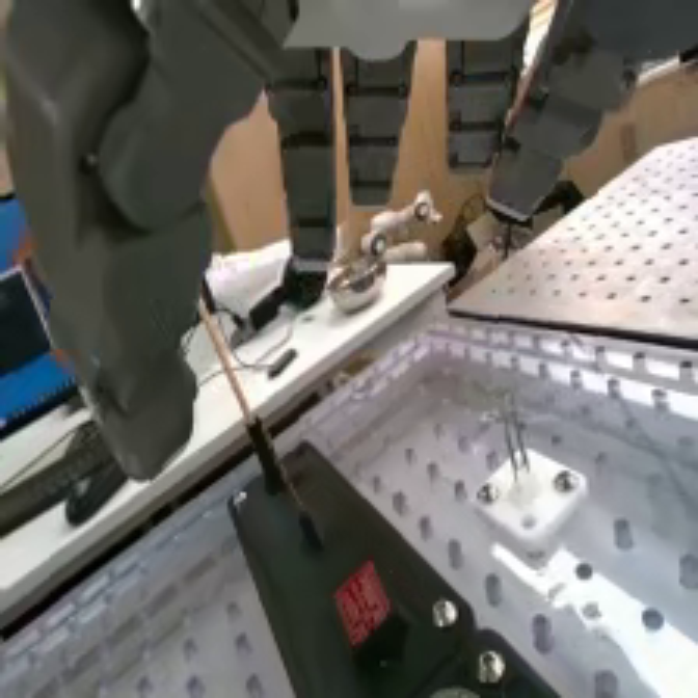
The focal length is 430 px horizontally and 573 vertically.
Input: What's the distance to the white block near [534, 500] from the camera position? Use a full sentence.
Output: Along the camera's viewing axis, the white block near [534, 500] is 19.4 centimeters out.
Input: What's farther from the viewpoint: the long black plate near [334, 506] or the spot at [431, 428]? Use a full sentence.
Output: Of the long black plate near [334, 506] and the spot at [431, 428], the camera is farther from the spot at [431, 428].
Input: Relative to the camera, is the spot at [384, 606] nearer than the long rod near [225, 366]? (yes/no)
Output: yes
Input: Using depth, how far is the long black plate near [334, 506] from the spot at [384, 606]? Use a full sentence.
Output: Measured in 3D, the distance from the long black plate near [334, 506] to the spot at [384, 606] is 8.1 centimeters.
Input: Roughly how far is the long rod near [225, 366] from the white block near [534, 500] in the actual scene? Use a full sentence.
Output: The 3D distance between the long rod near [225, 366] and the white block near [534, 500] comes to 19.5 centimeters.
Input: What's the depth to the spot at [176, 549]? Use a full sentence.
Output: The distance between the camera and the spot at [176, 549] comes out to 30.6 centimeters.
